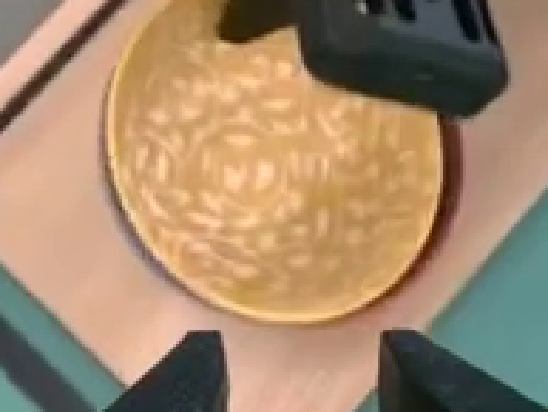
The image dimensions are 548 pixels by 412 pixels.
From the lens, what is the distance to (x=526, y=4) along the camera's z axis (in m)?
0.426

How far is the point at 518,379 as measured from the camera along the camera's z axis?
412 mm

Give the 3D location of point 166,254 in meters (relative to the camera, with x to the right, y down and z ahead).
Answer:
(-0.039, 0.017, 0.324)

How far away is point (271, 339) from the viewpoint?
0.389 metres

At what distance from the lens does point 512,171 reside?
1.333ft

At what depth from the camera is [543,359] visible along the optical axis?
0.416m

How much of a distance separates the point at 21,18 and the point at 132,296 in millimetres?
1091

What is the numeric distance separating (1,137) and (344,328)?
6.94 inches

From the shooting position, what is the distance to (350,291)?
33.1 centimetres

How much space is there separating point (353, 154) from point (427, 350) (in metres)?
0.243

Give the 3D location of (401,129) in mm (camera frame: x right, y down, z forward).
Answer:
(46, -27, 336)

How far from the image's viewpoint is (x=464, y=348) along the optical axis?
0.417 m

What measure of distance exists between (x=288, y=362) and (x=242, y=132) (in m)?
0.104

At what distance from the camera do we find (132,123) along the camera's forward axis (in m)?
0.326

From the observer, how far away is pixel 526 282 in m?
0.429

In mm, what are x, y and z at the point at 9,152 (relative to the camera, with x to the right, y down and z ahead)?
(-120, -24, 411)
